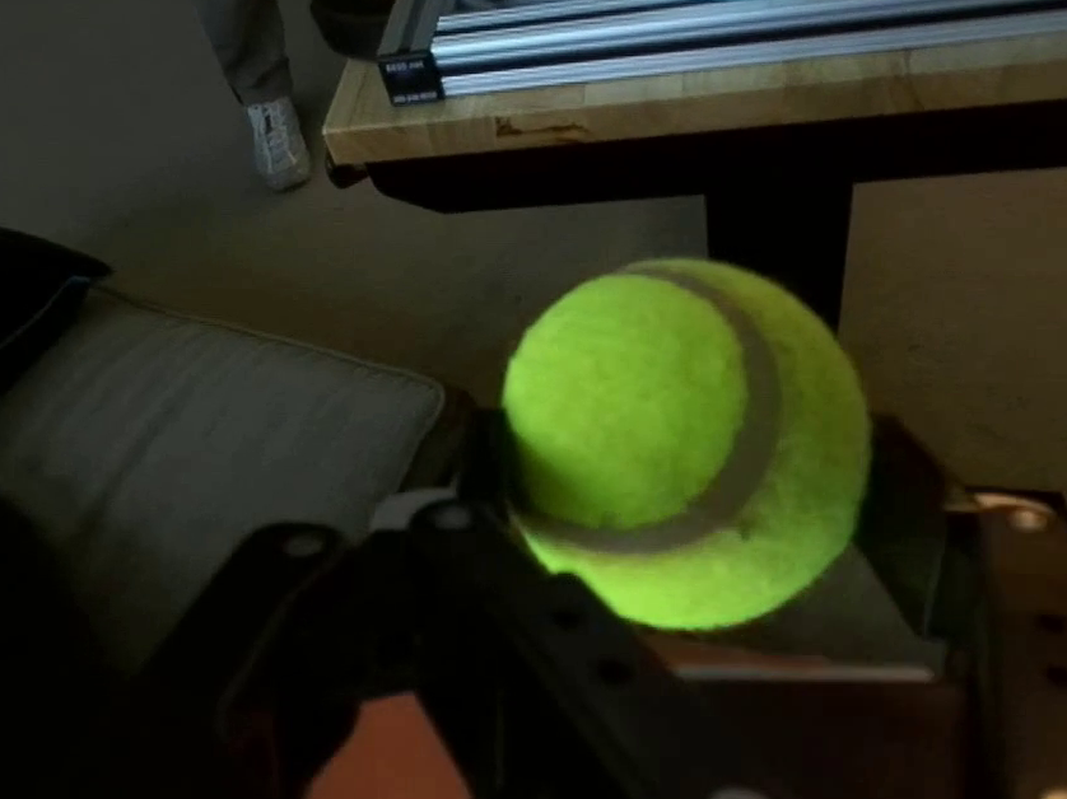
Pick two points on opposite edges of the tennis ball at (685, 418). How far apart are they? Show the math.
Actual span ~ 6.1 cm
Opposite edges: (668, 259), (709, 627)
Apparent span = sqrt((709 - 668)**2 + (627 - 259)**2) = 370 px
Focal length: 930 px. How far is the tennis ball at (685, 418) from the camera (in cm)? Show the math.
Depth = focal length * actual span / apparent span = 930 * 6.1 / 370 = 15.3 cm
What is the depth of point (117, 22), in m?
2.42
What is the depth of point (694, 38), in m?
0.59
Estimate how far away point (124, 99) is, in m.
2.16
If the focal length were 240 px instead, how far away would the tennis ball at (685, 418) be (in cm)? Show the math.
Depth = focal length * actual span / apparent span = 240 * 6.1 / 370 = 4.0 cm
